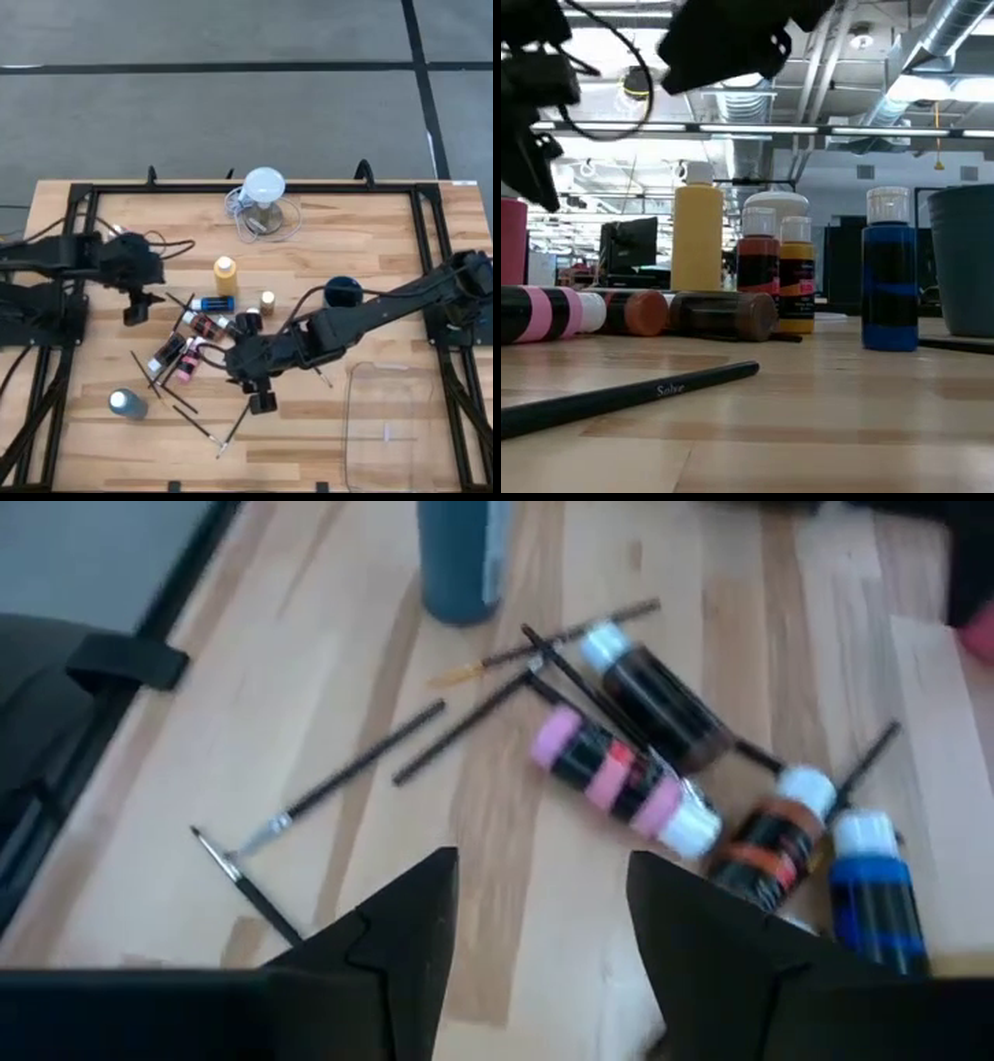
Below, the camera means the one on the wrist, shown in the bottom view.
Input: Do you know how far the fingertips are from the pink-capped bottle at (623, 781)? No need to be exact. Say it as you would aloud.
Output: six inches
